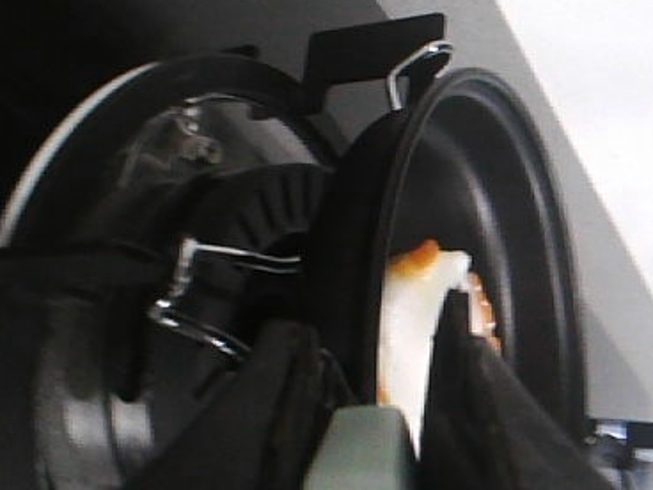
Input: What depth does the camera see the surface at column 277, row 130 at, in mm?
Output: approx. 286 mm
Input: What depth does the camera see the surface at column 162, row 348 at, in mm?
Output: approx. 216 mm
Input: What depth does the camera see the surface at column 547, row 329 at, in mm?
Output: approx. 297 mm
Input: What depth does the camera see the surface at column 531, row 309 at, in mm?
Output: approx. 298 mm
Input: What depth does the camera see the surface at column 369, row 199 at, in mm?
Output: approx. 189 mm
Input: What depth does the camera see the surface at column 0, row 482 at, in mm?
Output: approx. 198 mm
